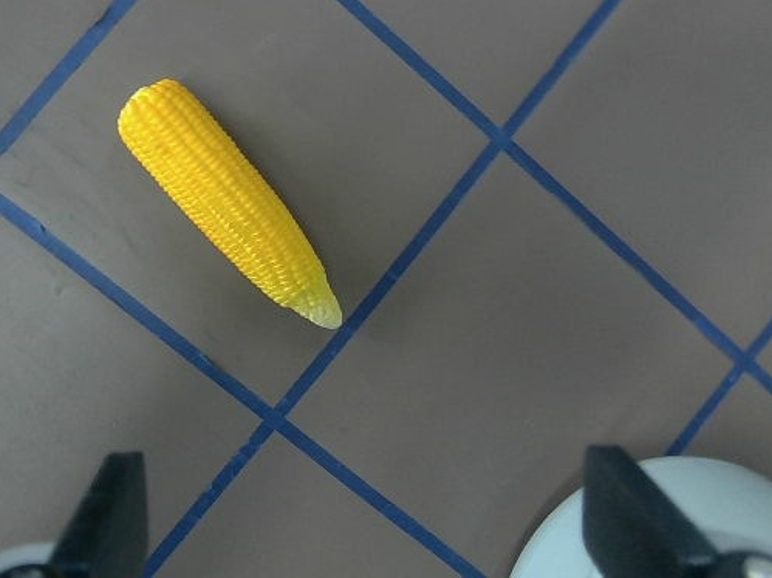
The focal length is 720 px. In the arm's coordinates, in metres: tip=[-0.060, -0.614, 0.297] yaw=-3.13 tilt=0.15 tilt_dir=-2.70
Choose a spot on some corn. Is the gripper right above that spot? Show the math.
Corn: at (223, 200)
Where the gripper would land: (262, 287)
Gap right in the image ≈ -0.022 m
Gap up in the image ≈ 0.052 m
Image right, in the arm's axes = (cos(yaw), sin(yaw)) = (cos(-3.13), sin(-3.13)) = (-1.000, -0.012)
Image up, in the arm's axes = (-sin(yaw), cos(yaw)) = (0.012, -1.000)
Move = gap right * image right + gap up * image up = -0.022 * (-1.000, -0.012) + 0.052 * (0.012, -1.000) = (0.023, -0.052) m
Target = tip + move = (-0.060, -0.614) + (0.023, -0.052) = (-0.037, -0.666) m
Distance to move = sqrt(0.023^2 + (-0.052)^2) = 0.057 m
Lined up (within 0.02 m)? 0.057 >= 0.02, so no
